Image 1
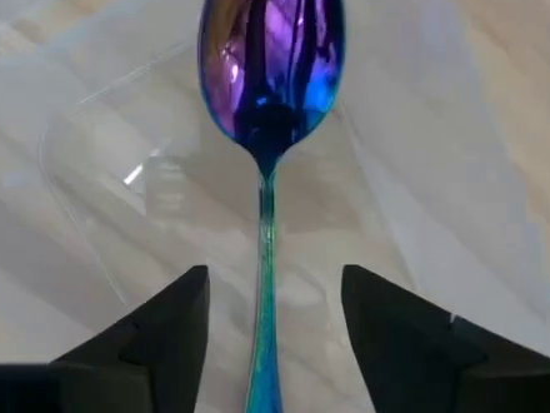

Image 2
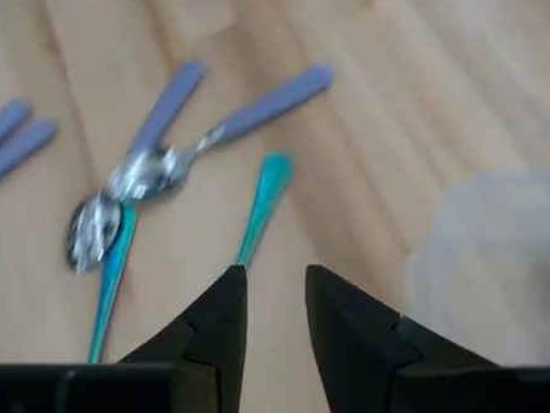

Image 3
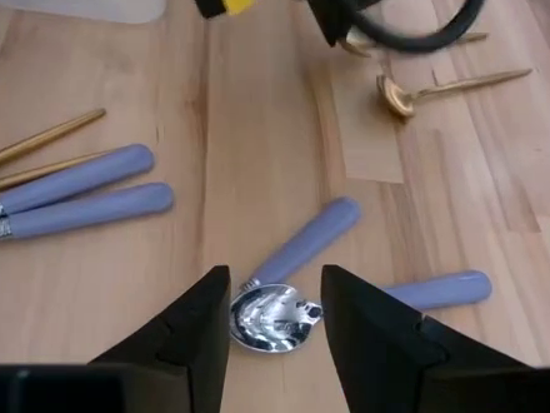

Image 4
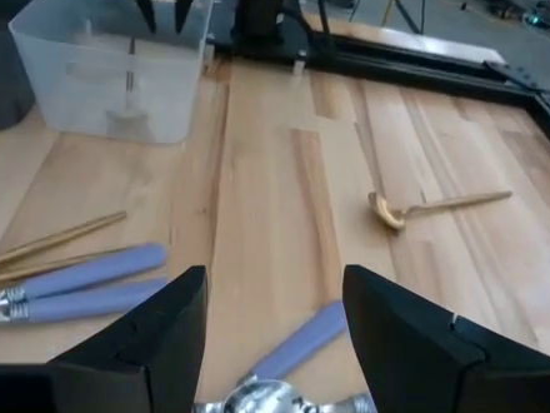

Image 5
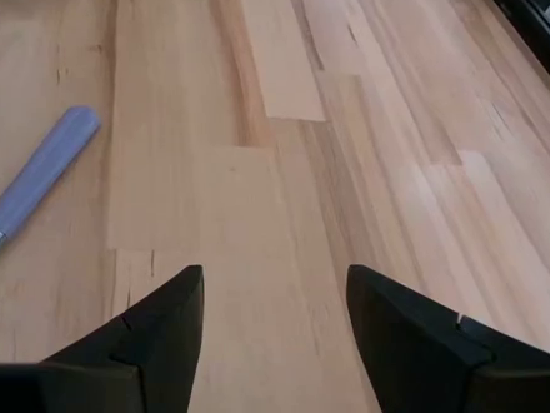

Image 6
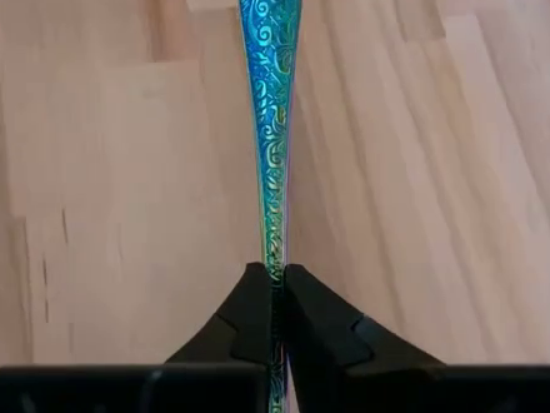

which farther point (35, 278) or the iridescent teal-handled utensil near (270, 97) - Point (35, 278)
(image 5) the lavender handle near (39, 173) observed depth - 0.184 m
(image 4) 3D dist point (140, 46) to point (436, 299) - 0.390 m
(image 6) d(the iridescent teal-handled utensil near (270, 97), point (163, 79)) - 0.099 m
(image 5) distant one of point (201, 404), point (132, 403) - Point (201, 404)
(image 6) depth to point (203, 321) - 0.173 m
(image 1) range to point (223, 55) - 0.114 m
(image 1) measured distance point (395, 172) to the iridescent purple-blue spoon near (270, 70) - 0.080 m
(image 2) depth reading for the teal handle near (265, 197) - 0.255 m
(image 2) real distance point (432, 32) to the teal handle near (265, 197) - 0.167 m
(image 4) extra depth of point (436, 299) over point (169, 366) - 0.232 m
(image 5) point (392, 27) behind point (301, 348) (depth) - 0.178 m
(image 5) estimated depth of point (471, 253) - 0.245 m
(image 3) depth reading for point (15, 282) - 0.192 m
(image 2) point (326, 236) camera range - 0.248 m
